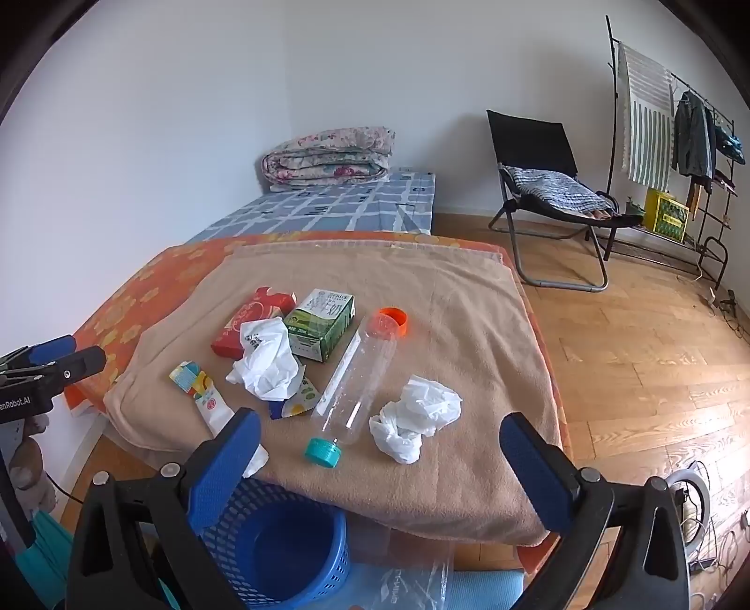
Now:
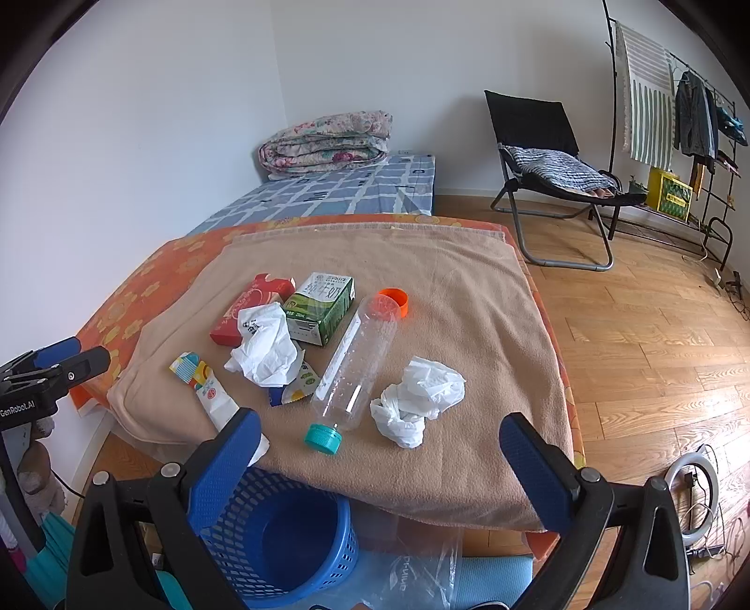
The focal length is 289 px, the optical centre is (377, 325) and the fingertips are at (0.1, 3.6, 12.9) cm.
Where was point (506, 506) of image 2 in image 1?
[499, 520]
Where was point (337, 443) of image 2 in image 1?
[337, 457]
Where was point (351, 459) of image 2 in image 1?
[349, 472]
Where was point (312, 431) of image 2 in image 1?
[312, 445]
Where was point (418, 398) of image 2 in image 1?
[416, 415]
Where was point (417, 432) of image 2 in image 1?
[415, 449]
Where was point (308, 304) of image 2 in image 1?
[310, 320]
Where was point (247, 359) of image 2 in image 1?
[249, 372]
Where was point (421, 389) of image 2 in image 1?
[419, 407]
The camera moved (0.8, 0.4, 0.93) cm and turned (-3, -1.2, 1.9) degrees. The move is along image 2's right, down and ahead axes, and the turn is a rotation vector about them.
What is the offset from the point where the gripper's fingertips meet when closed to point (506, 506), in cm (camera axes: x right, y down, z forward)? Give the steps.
Same point in image 1: (499, 520)
Lens distortion: too large to triangulate
Depth by eye ≈ 21.8 cm
Right of the camera ≈ 12.4 cm
Down from the camera ≈ 17.3 cm
Offset = (right, down, depth) − fingertips = (12.4, 17.3, 21.8) − (0.1, 3.6, 12.9) = (12.3, 13.7, 8.9) cm
Would closing now pinch that exact spot? no
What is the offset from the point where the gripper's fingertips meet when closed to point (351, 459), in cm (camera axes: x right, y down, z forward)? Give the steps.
Same point in image 1: (349, 472)
Lens distortion: small
With the camera's turn undone = (349, 472) rotated by (3, 1.2, -1.9) degrees = (360, 454)
Disparity in x = 360 − 351 = 9 px, too small to triangulate
Depth by eye ≈ 25.9 cm
Right of the camera ≈ -2.6 cm
Down from the camera ≈ 12.9 cm
Offset = (right, down, depth) − fingertips = (-2.6, 12.9, 25.9) − (0.1, 3.6, 12.9) = (-2.7, 9.3, 13.0) cm
Would closing now pinch that exact spot? no
